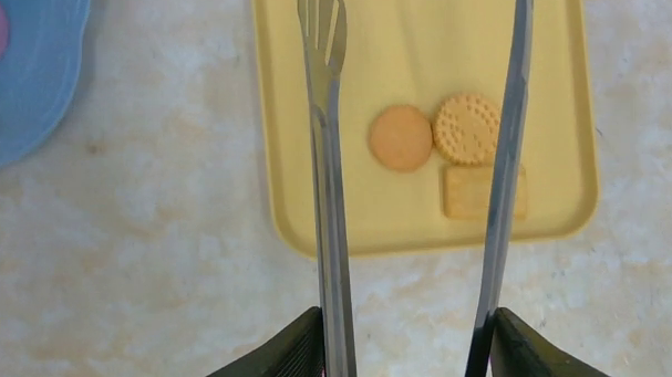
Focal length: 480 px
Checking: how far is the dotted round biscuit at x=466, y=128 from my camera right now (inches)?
The depth is 12.5 inches.
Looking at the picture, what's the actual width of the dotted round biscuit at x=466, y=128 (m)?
Somewhere near 0.044 meters.
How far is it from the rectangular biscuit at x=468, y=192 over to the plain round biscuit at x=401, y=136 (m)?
Looks like 0.058 meters.
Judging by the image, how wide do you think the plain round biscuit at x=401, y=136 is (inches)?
Close to 1.7 inches.
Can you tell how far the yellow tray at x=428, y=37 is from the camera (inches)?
The yellow tray at x=428, y=37 sits about 12.8 inches away.
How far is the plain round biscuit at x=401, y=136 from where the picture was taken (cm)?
I'd say 31.6 centimeters.
